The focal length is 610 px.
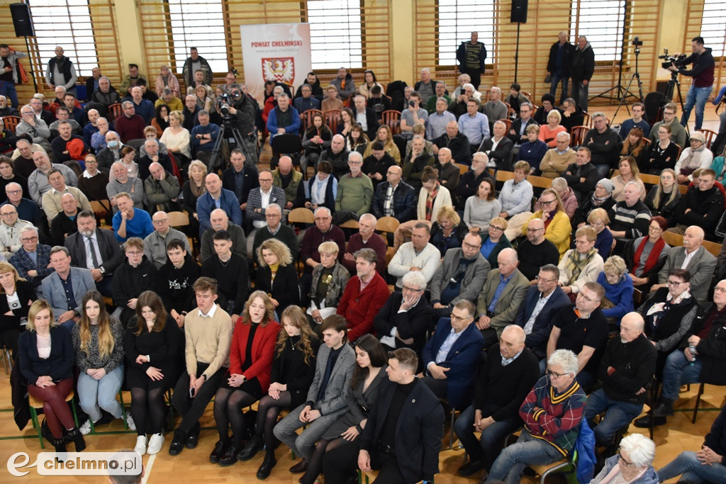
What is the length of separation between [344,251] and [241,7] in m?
7.94

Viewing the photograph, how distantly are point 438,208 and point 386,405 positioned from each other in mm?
2807

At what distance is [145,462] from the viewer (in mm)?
4035

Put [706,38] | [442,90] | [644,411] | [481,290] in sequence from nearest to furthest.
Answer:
1. [644,411]
2. [481,290]
3. [442,90]
4. [706,38]

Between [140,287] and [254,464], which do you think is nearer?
[254,464]

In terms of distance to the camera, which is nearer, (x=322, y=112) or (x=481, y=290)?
(x=481, y=290)

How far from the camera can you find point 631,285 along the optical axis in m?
4.32

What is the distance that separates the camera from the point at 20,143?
271 inches

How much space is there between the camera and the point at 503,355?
367 cm

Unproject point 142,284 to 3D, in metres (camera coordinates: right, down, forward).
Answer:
(-1.73, 0.33, 4.79)

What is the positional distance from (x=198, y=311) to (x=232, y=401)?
689 millimetres

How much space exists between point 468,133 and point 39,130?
5.74 meters

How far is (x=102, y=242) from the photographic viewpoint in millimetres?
5258

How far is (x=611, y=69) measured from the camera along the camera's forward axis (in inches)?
471

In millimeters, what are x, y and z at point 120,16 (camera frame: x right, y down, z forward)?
(-4458, -4151, 11273)

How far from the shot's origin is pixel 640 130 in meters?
6.70

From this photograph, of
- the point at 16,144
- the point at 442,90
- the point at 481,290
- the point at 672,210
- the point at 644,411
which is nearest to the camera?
the point at 644,411

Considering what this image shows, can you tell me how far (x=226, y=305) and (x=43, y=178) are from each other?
299cm

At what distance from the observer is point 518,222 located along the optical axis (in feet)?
18.5

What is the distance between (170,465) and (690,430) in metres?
3.45

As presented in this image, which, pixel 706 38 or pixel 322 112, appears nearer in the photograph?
pixel 322 112

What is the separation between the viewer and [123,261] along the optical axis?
5234mm

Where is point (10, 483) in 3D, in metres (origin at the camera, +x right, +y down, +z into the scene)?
(-2.24, 1.54, 3.89)
